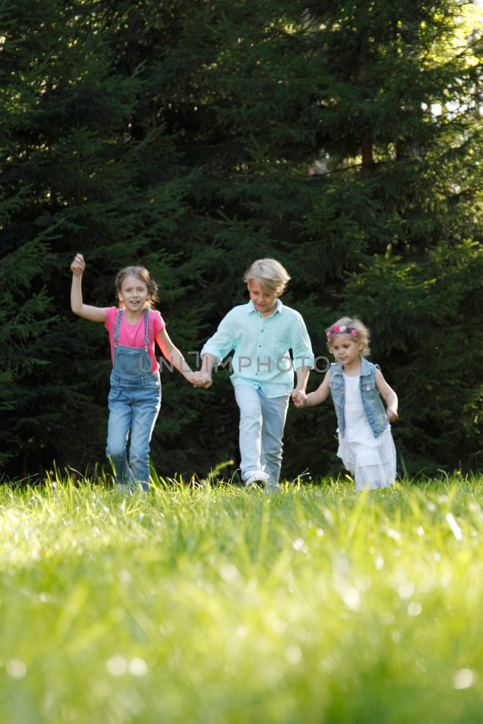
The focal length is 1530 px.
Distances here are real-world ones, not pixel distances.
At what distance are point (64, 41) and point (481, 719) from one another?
52.1 ft

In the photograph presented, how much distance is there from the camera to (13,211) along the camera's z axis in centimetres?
1856

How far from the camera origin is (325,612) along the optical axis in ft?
11.0

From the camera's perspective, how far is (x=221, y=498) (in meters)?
7.96

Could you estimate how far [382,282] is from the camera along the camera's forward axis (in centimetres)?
1836

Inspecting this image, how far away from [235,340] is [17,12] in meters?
6.74

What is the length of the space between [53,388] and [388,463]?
6487 millimetres

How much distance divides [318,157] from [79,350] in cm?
573

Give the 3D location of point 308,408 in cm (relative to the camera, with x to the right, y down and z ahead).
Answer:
(86, 60, 1970)

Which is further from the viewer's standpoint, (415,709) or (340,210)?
(340,210)

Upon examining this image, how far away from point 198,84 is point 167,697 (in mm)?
20166

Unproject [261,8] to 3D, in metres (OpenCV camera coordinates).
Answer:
(0.28, -4.80, 20.77)

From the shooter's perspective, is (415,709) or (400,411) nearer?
(415,709)

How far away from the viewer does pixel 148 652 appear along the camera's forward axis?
10.3 feet

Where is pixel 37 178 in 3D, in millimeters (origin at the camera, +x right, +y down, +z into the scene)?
(-2368, -2139, 17781)

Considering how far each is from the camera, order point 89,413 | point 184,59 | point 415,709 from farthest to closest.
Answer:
1. point 184,59
2. point 89,413
3. point 415,709

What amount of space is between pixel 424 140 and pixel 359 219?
1327 millimetres

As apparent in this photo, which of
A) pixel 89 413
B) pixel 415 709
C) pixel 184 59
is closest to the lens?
pixel 415 709

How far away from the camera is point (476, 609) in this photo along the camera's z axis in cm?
348

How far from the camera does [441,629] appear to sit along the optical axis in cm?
329

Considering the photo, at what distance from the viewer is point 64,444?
1852cm

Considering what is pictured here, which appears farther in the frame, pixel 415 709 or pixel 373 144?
pixel 373 144

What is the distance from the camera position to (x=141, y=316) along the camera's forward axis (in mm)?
12469
